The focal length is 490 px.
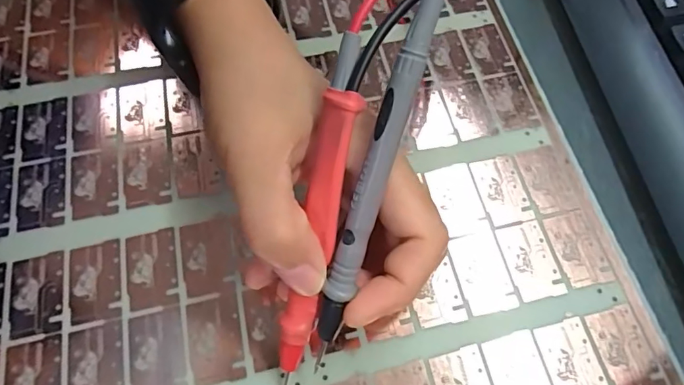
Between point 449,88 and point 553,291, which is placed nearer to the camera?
point 553,291

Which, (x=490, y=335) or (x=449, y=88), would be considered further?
(x=449, y=88)

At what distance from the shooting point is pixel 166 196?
9.48 inches

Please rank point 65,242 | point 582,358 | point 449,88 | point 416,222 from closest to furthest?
1. point 416,222
2. point 582,358
3. point 65,242
4. point 449,88

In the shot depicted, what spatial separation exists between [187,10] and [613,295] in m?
0.221

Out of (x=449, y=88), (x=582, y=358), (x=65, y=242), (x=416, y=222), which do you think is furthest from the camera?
(x=449, y=88)

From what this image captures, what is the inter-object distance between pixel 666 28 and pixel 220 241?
0.828 feet

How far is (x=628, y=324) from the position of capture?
0.209m

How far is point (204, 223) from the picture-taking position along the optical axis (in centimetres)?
23.3

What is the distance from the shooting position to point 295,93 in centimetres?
17.7

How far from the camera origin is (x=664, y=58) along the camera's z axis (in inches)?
9.43

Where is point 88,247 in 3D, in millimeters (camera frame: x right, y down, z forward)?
(-114, 25, 231)

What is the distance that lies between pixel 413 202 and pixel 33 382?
170mm

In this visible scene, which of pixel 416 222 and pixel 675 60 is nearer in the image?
pixel 416 222

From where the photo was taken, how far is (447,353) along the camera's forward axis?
0.206 metres

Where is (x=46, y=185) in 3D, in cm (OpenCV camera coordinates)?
(-14.1, -0.4, 24.5)

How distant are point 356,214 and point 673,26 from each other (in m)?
0.208

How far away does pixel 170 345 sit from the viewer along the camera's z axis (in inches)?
8.37

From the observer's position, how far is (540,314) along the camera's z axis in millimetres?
212

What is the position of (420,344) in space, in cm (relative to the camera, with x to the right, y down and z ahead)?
(3.4, 6.4, 20.9)

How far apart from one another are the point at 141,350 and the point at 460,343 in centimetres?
13.3

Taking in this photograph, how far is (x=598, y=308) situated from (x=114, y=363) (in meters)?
0.208

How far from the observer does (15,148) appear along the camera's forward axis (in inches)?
9.95
